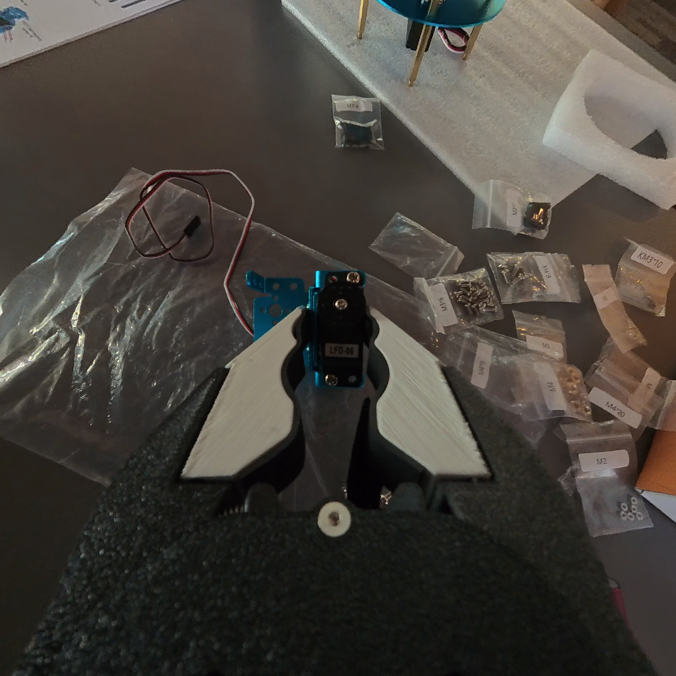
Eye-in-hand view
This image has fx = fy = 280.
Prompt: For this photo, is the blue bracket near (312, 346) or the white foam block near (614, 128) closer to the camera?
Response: the blue bracket

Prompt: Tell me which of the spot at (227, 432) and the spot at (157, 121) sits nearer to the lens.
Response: the spot at (227, 432)

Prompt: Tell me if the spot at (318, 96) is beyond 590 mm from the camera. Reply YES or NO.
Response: NO

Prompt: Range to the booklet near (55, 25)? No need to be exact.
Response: around 233 mm

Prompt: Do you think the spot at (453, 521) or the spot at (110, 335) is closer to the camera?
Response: the spot at (453, 521)

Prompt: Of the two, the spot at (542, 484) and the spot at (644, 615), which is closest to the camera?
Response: the spot at (542, 484)

